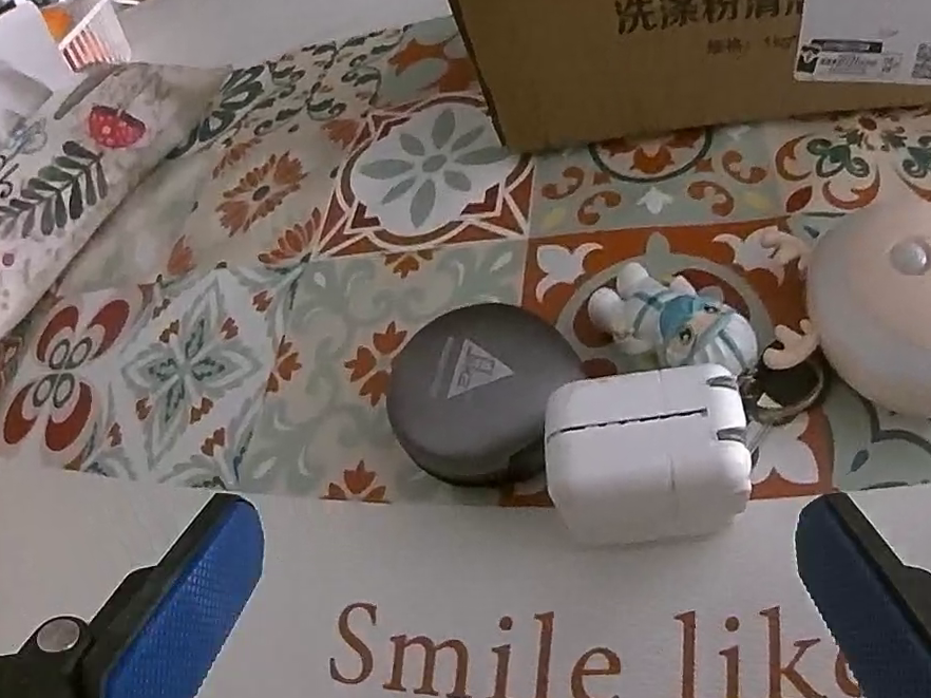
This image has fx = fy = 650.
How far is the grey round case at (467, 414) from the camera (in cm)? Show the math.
Physical span ~ 5.3 cm
Opposite edges: (439, 478), (516, 305)
Span in the image = sqrt((516 - 439)**2 + (478 - 305)**2) = 189 px
Depth = focal length * physical span / span in the image = 650 * 5.3 / 189 = 18.2 cm
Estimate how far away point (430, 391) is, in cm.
17.5
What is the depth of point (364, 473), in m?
0.20
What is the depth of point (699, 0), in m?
0.20
